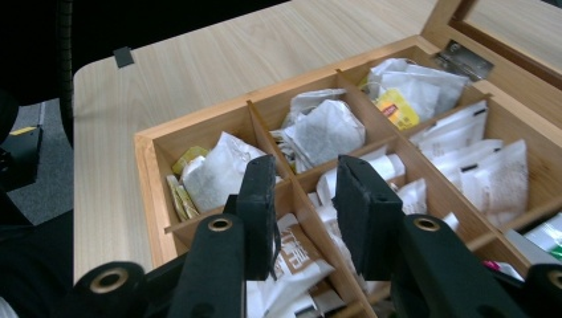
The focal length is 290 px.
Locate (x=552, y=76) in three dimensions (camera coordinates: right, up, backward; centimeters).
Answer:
(15.9, 4.9, -16.7)

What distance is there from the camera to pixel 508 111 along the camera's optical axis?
0.17 meters

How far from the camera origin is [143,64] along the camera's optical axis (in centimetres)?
37.0

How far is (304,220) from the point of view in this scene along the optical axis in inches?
6.42

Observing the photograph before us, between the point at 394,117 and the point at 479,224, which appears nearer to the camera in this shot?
the point at 479,224

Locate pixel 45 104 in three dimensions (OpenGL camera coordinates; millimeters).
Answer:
(-1103, 262, -1343)

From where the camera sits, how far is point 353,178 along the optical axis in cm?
8.8

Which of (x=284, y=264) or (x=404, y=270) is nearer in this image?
(x=404, y=270)

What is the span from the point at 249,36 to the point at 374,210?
36.9 centimetres

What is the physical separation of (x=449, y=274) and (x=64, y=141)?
147.1 centimetres

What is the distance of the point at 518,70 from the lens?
0.579 feet

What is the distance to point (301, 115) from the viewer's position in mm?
184

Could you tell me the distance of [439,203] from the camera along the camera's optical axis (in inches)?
5.97

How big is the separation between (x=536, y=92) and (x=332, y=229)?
0.15m

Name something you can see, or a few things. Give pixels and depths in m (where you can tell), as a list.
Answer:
- divider (281, 190)
- yellow tag (398, 106): 0.198 m
- hinge (468, 58): 0.200 m

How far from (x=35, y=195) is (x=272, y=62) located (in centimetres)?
114.1

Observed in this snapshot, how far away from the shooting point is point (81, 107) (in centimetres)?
32.7
